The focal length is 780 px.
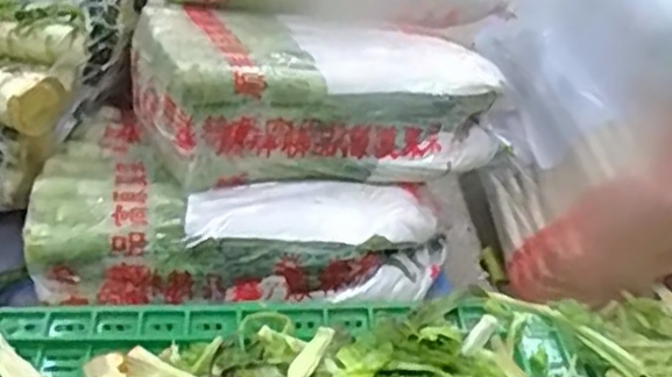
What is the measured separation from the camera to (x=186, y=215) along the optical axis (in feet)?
2.759

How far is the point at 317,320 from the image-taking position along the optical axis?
2.132ft

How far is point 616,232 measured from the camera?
1.111m

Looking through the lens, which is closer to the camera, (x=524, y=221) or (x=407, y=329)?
(x=407, y=329)

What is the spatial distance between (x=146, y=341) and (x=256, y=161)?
29.4 centimetres

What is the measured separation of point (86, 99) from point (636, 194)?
29.48 inches

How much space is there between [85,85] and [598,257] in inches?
29.60

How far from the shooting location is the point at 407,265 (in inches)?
37.61

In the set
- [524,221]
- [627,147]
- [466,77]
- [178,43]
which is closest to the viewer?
[178,43]

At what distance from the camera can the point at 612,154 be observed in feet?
3.546

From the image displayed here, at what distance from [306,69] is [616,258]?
558mm

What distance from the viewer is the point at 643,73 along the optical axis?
1028 mm

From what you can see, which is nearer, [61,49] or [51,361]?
[51,361]

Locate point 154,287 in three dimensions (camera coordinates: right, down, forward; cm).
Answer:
(-20.3, 11.1, 86.4)

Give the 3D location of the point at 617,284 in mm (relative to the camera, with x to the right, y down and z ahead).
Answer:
(413, 141, 1140)

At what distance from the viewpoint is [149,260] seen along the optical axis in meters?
0.855

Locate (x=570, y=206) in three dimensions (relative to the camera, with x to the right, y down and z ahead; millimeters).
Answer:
(340, 26, 1129)

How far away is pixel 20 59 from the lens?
3.186 feet

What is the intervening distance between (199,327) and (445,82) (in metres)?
0.457

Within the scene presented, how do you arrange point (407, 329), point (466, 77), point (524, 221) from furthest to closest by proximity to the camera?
point (524, 221) > point (466, 77) > point (407, 329)

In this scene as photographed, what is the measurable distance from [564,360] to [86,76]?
2.162 feet

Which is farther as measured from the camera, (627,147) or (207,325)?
(627,147)

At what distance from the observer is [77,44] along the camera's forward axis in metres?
0.936
